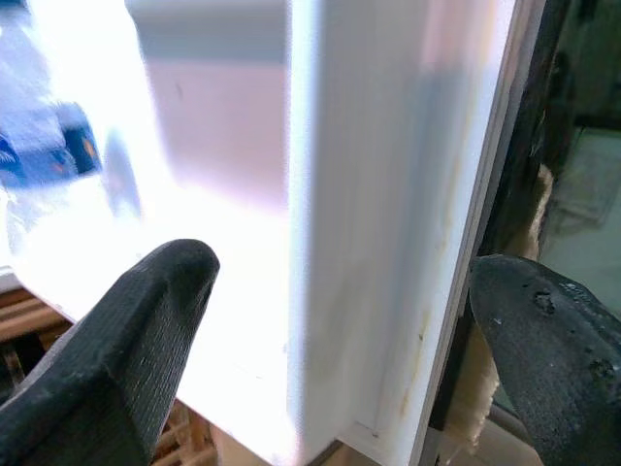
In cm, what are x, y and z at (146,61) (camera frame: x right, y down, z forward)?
(-11.6, -11.7, 27.3)

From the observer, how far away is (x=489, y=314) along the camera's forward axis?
0.09 meters

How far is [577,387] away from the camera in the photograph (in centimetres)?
6.4

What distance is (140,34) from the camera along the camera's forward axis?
0.26m

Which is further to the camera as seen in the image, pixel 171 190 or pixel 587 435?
pixel 171 190

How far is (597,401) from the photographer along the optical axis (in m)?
0.06

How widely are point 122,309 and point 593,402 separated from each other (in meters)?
0.08

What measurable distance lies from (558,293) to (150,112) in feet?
0.96

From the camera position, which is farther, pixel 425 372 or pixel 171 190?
pixel 171 190

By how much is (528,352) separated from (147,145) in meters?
0.30

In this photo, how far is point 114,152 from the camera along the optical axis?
323 mm

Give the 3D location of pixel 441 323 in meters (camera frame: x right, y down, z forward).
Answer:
(0.067, 0.049, 0.201)

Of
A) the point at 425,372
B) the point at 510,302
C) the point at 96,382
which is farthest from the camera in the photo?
the point at 425,372

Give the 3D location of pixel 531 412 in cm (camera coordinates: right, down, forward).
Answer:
(4.4, 3.6, 7.7)

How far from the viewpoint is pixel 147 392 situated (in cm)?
6.7

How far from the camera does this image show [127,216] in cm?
34.7

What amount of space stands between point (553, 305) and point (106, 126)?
33.5 cm

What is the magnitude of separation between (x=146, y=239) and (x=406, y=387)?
0.25m

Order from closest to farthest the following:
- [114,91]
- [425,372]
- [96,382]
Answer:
[96,382], [425,372], [114,91]

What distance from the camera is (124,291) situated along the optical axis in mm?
70

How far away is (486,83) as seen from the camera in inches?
6.05

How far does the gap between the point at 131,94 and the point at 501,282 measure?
293 millimetres

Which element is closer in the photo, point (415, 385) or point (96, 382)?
point (96, 382)
